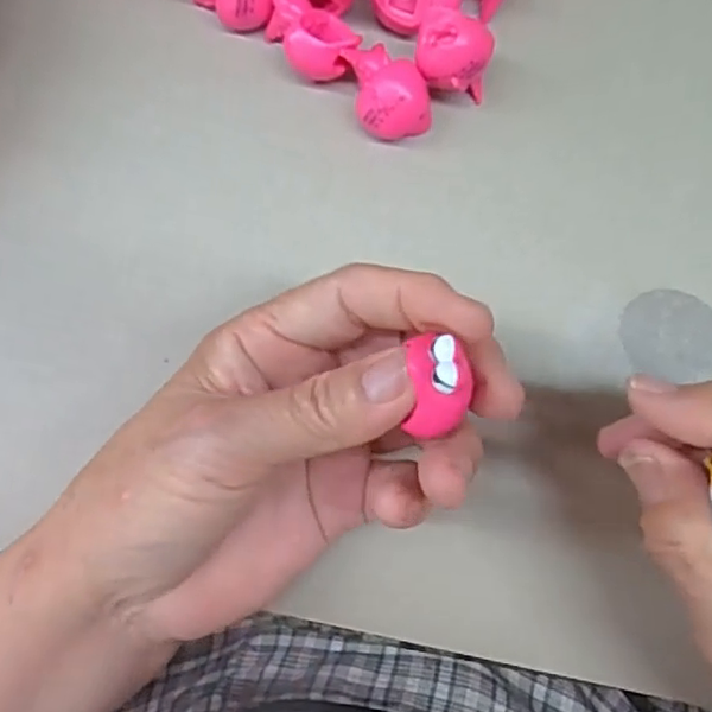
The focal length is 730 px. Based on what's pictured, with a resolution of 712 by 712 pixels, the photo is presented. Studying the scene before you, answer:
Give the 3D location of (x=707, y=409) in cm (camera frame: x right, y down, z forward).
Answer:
(8.3, 1.3, 17.1)

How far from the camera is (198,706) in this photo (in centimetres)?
28.4

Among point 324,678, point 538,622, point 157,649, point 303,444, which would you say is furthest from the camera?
point 324,678

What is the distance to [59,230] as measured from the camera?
257 millimetres

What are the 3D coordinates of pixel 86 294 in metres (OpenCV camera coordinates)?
(-0.094, -0.021, 0.253)

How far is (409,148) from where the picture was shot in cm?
26.0

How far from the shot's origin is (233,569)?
210mm

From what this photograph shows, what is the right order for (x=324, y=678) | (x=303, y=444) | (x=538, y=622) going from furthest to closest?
(x=324, y=678), (x=538, y=622), (x=303, y=444)

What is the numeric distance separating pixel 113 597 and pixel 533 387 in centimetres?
15.1

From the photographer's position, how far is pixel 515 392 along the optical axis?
7.19 inches

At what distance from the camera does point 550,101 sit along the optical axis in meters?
0.27

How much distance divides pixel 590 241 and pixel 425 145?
0.07m

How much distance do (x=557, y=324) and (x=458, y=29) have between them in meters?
0.10

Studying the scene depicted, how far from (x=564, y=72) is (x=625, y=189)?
2.03 inches

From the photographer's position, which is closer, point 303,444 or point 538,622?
point 303,444

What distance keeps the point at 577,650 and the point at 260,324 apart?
15.4 cm

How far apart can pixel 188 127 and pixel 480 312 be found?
5.58 inches

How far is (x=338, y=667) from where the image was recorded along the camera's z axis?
0.29 meters

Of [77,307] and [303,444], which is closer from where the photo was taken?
[303,444]

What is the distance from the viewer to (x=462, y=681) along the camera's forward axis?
0.28m

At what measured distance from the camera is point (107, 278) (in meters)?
0.25

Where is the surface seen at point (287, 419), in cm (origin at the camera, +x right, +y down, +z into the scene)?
(-1.7, 1.6, 18.1)

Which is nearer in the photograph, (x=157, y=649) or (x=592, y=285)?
(x=157, y=649)
